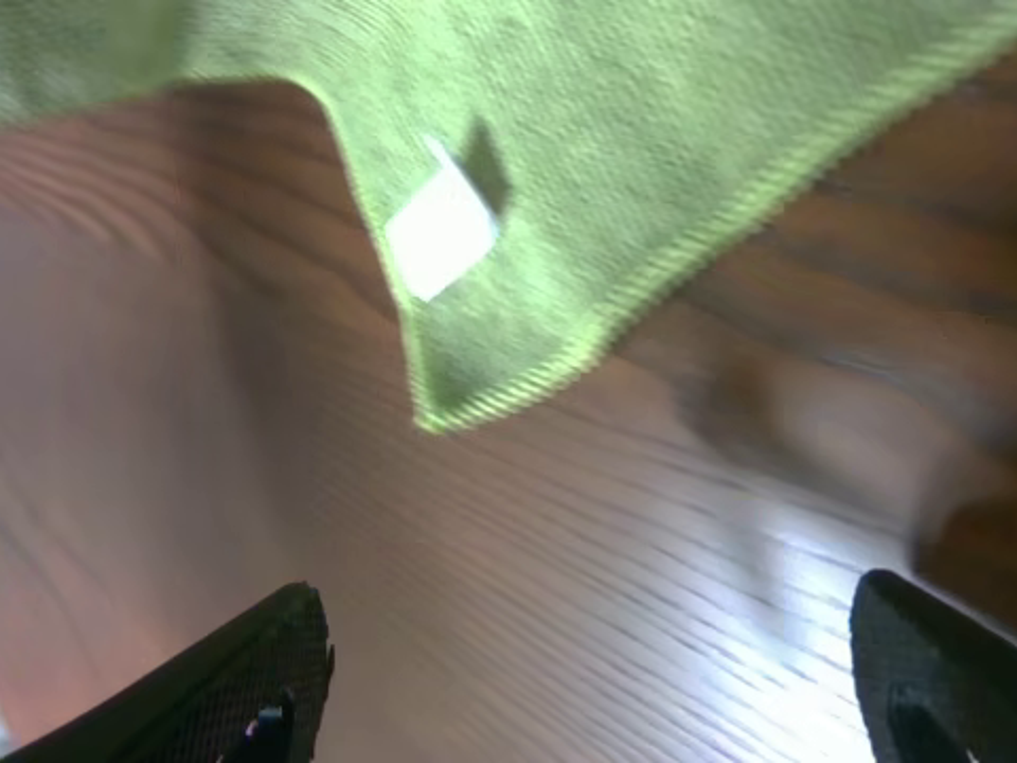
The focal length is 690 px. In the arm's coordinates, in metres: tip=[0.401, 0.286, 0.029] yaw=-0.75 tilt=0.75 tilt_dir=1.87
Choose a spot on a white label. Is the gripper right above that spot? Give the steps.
White label: pixel (441, 232)
Spot straight below the gripper: (710, 558)
Offset right in the image ≈ -0.070 m
Offset up in the image ≈ 0.063 m
Image right, in the arm's axes = (cos(yaw), sin(yaw)) = (cos(-0.75), sin(-0.75)) = (0.732, -0.682)
Image up, in the arm's axes = (-sin(yaw), cos(yaw)) = (0.682, 0.732)
Move = offset right * image right + offset up * image up = -0.070 * (0.732, -0.682) + 0.063 * (0.682, 0.732) = (-0.008, 0.094) m
Goal = tip + move = (0.401, 0.286) + (-0.008, 0.094) = (0.393, 0.380) m
Length of the move = sqrt((-0.008)^2 + 0.094^2) = 0.094 m
Lined up (within 0.02 m)? 0.094 >= 0.02, so no
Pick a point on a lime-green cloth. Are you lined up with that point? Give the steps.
Lime-green cloth: pixel (662, 113)
Spot straight below the gripper: (710, 558)
Offset right in the image ≈ -0.011 m
Offset up in the image ≈ 0.080 m
Image right, in the arm's axes = (cos(yaw), sin(yaw)) = (cos(-0.75), sin(-0.75)) = (0.732, -0.682)
Image up, in the arm's axes = (-sin(yaw), cos(yaw)) = (0.682, 0.732)
Move = offset right * image right + offset up * image up = -0.011 * (0.732, -0.682) + 0.080 * (0.682, 0.732) = (0.047, 0.066) m
Goal = tip + move = (0.401, 0.286) + (0.047, 0.066) = (0.448, 0.352) m
Length of the move = sqrt(0.047^2 + 0.066^2) = 0.081 m
Lined up (within 0.02 m)? 0.081 >= 0.02, so no
